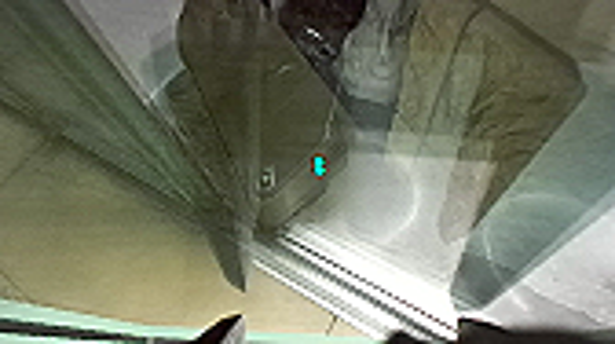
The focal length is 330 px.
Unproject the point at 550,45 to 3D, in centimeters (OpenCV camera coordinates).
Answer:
(14.8, -7.7, 20.0)

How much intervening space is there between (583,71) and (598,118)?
0.029m

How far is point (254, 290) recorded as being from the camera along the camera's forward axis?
47.93 inches

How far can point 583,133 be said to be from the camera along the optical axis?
0.199 m

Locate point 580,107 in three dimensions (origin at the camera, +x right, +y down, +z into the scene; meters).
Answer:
(0.163, -0.039, 0.197)

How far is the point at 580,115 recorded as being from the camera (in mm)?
198

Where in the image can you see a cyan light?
(320,166)

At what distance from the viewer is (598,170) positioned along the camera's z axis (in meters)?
0.199

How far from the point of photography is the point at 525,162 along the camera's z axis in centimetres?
23.2

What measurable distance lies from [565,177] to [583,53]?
7.8 cm

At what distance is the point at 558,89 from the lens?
0.203m

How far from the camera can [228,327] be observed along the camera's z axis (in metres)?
0.110

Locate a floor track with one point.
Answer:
[356,279]

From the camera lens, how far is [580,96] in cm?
19.5
